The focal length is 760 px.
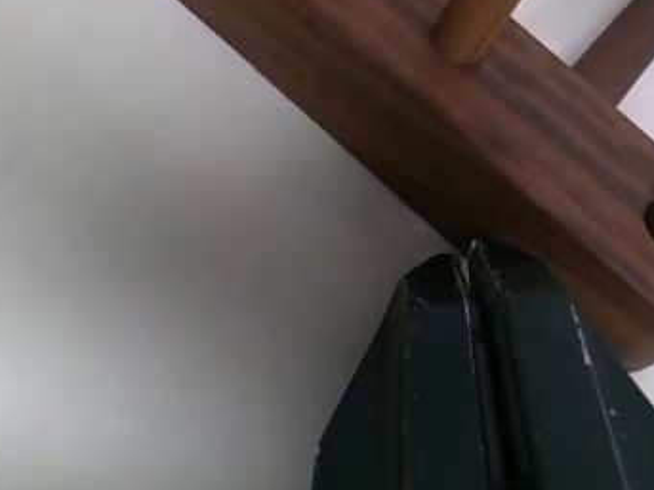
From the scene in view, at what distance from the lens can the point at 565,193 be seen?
0.292 ft

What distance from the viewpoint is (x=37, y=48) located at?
0.104 meters

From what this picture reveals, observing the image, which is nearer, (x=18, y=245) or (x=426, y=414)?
(x=426, y=414)

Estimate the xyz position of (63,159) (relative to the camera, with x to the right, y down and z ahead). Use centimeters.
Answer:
(-3.3, -1.1, 9.8)

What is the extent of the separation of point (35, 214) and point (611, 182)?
0.233 ft

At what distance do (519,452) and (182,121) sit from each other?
6.6 cm

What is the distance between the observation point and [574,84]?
97mm

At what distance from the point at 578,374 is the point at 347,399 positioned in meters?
0.021

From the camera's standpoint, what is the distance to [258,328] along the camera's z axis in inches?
3.73

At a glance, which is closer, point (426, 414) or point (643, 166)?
point (426, 414)

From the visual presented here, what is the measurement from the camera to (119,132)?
0.102 metres

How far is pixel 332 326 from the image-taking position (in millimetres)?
97

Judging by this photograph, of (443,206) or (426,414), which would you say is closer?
(426,414)

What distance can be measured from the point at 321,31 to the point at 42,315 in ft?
0.161

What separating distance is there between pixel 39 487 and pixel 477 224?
59mm

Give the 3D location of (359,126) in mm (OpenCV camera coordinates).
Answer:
(5, -16, 105)

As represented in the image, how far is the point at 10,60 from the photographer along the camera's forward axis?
0.336ft

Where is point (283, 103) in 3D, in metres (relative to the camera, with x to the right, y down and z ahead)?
(-0.006, -0.021, 0.110)

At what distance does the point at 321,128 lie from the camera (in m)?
0.110

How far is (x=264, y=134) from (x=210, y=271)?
0.88 inches

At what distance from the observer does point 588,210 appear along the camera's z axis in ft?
0.291
